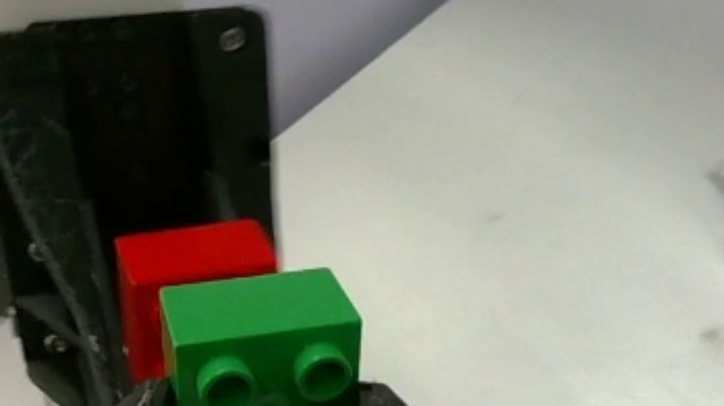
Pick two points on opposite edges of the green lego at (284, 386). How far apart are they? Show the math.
Physical size ~ 3.0 cm
Opposite edges: (177, 397), (357, 379)
Apparent size = sqrt((357 - 177)**2 + (397 - 379)**2) = 181 px
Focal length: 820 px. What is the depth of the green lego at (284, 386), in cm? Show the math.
Distance from the camera = focal length * physical size / apparent size = 820 * 3.0 / 181 = 13.6 cm
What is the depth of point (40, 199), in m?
0.210
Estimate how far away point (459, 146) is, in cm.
71.4
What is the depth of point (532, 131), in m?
0.680
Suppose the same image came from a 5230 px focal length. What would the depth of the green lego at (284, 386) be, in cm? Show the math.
Distance from the camera = focal length * physical size / apparent size = 5230 * 3.0 / 181 = 86.7 cm
